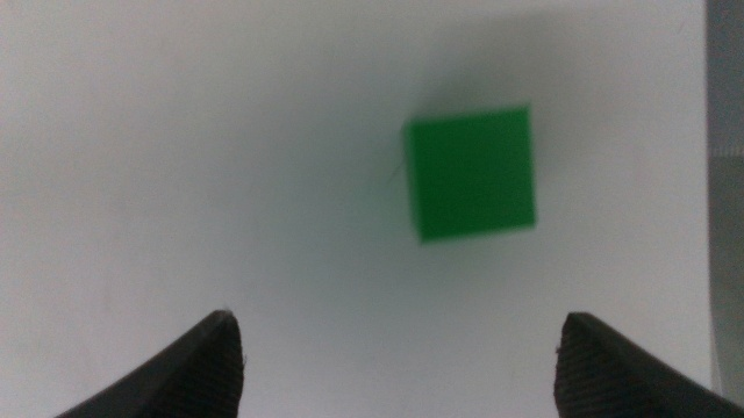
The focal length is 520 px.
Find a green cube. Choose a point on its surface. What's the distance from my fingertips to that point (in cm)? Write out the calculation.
Where the fingertips would meet: pixel (396, 353), depth ≈ 11.9 cm
Green cube: pixel (471, 172), depth ≈ 21.1 cm
Ahead = object depth − fingertip depth = 21.1 − 11.9 = 9.2 cm
Right of the fingertips ≈ 3.6 cm
Down from the fingertips ≈ -4.8 cm
Distance = √(ahead² + right² + down²) = √(9.2² + 3.6² + (-4.8)²) = 11.0 cm
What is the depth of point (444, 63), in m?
0.256
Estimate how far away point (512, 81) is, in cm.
25.7
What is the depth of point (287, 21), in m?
0.254
